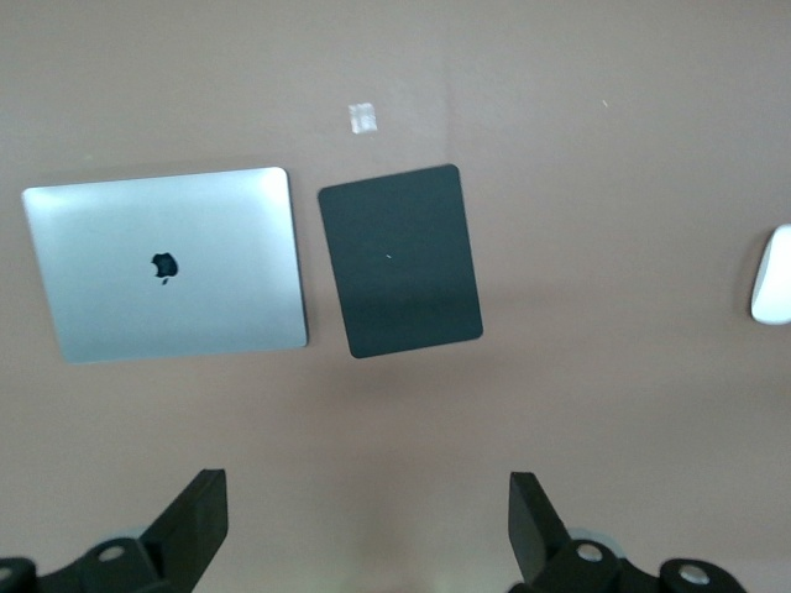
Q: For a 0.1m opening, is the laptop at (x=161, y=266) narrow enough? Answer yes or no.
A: no
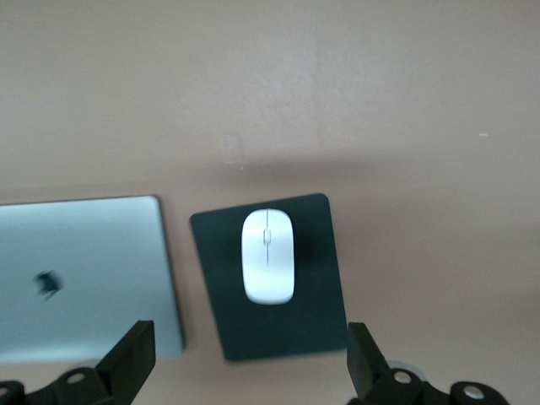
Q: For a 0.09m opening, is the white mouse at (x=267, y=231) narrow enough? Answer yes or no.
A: yes
